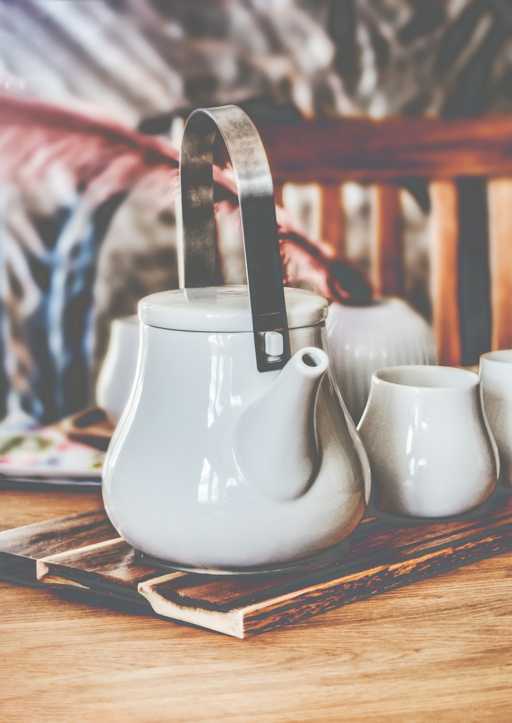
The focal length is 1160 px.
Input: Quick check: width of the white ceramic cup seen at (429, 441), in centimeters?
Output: 8.5
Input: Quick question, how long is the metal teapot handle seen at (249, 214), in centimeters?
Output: 12.9
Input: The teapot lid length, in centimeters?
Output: 9.4
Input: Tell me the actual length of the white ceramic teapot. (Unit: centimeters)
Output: 22.4
